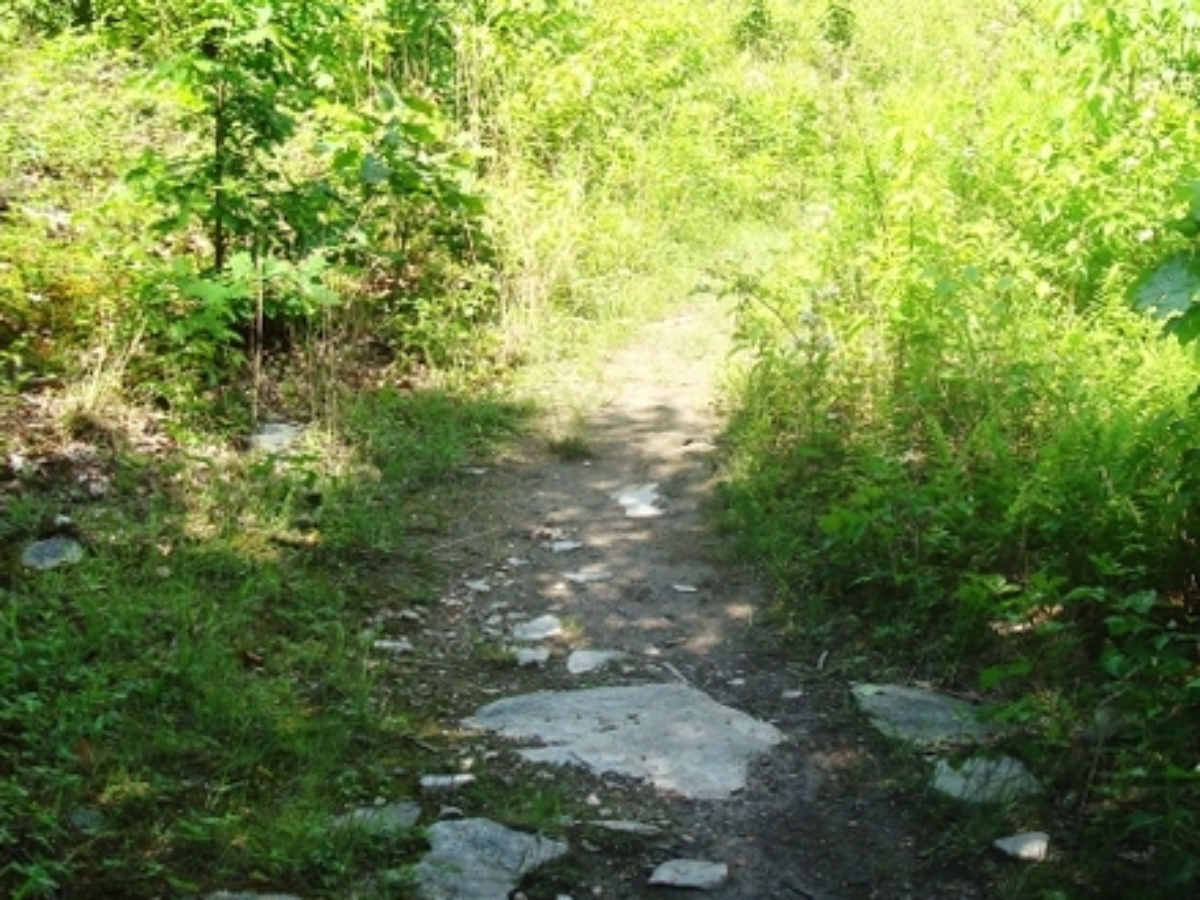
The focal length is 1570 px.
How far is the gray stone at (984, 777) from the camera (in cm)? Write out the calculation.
Edge pixels: (932, 785), (1035, 779)
Physical size ~ 26.3 cm
Size in the image = sqrt((1035 - 932)**2 + (785 - 779)**2) = 103 px
Depth = focal length * physical size / size in the image = 1570 * 26.3 / 103 = 400.9 cm
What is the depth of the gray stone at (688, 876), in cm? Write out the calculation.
Edge pixels: (650, 872), (728, 875)
Physical size ~ 18.4 cm
Size in the image = sqrt((728 - 650)**2 + (875 - 872)**2) = 78 px
Depth = focal length * physical size / size in the image = 1570 * 18.4 / 78 = 370.4 cm
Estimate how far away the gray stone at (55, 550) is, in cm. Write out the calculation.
Edge pixels: (20, 561), (82, 546)
Physical size ~ 18.9 cm
Size in the image = sqrt((82 - 20)**2 + (561 - 546)**2) = 64 px
Depth = focal length * physical size / size in the image = 1570 * 18.9 / 64 = 463.6 cm
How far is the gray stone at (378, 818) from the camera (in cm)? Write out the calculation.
Edge pixels: (334, 824), (420, 817)
Physical size ~ 20.7 cm
Size in the image = sqrt((420 - 334)**2 + (824 - 817)**2) = 86 px
Depth = focal length * physical size / size in the image = 1570 * 20.7 / 86 = 377.9 cm
